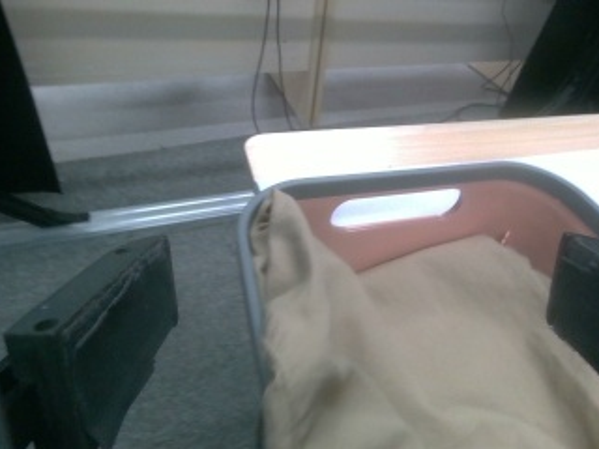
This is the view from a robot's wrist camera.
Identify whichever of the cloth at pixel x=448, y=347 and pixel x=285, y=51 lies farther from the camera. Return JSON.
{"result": "pixel x=285, y=51"}

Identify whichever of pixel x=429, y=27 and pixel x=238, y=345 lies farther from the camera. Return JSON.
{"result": "pixel x=429, y=27"}

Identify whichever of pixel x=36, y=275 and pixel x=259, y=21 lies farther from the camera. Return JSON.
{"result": "pixel x=259, y=21"}

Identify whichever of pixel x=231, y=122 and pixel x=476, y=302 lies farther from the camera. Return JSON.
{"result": "pixel x=231, y=122"}

